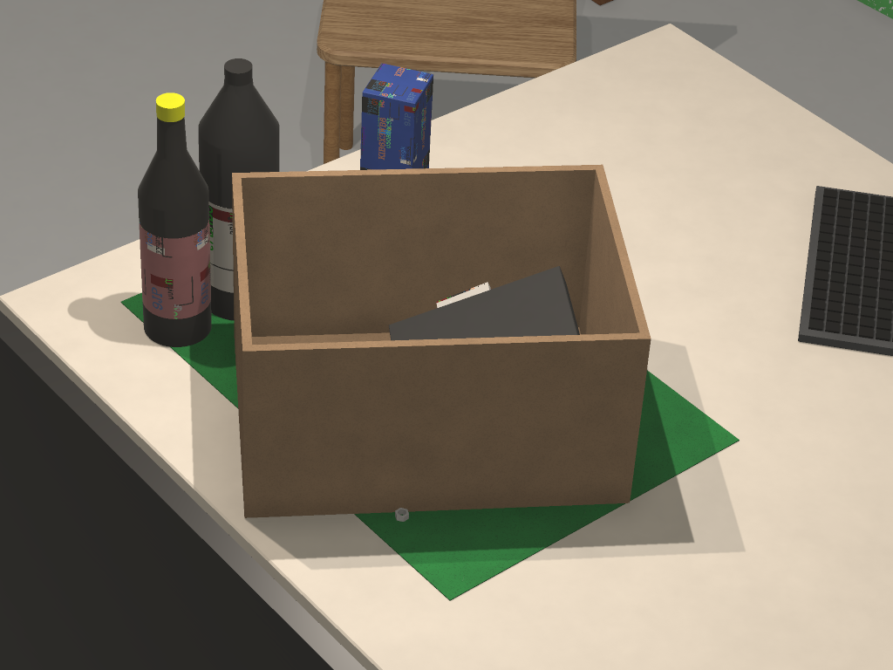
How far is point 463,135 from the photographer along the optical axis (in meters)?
2.946

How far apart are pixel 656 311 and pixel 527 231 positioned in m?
0.218

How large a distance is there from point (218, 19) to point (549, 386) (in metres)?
2.688

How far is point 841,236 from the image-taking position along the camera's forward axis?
278.4cm

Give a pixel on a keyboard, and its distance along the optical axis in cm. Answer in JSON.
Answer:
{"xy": [849, 272], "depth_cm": 272.9}

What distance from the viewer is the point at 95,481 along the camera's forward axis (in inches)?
79.76

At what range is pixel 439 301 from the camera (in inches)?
100.02

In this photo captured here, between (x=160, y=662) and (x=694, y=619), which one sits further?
(x=694, y=619)

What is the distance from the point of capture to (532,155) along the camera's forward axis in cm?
291.8

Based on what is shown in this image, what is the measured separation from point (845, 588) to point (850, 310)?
1.443 ft

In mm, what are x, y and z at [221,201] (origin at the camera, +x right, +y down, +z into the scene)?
(-244, -145, 2530)

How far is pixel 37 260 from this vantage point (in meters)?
4.171

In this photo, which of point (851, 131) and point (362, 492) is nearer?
point (362, 492)

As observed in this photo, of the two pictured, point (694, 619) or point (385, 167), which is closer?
point (694, 619)

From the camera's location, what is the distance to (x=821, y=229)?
279.5 centimetres

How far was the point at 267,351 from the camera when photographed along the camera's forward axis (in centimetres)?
224.5

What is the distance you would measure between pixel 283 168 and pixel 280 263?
6.250 feet

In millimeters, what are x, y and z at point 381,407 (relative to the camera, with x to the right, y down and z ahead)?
(-64, 72, 2306)
